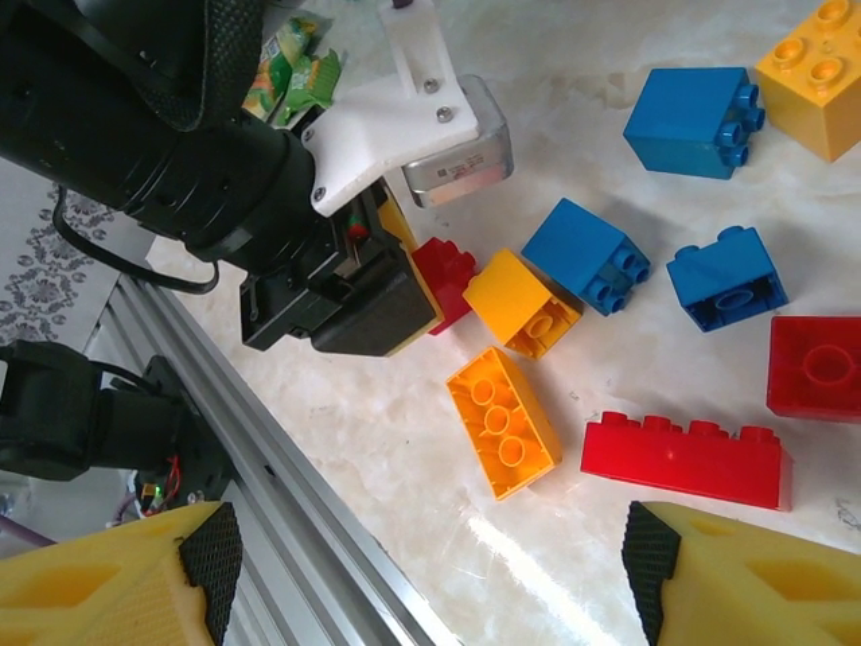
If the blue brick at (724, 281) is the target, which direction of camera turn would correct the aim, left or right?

right

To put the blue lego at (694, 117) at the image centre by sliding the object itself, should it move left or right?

left

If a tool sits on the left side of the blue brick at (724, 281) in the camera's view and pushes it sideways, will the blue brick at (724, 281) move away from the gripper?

yes

